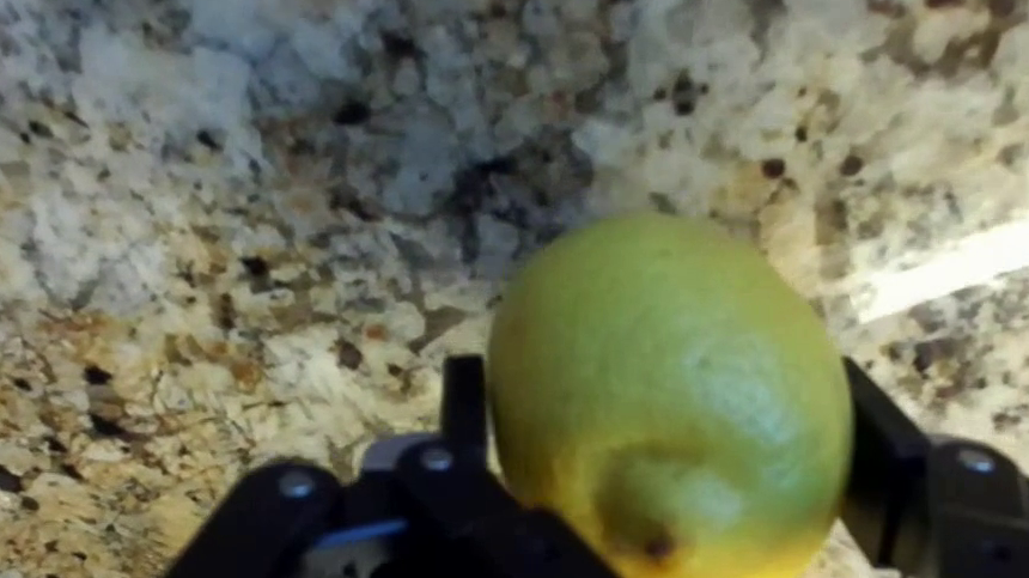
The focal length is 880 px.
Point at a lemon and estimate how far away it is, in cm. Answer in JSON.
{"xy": [663, 361], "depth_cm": 13.2}
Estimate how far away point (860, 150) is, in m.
0.17
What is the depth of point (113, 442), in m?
0.24
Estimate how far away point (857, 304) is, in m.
0.19
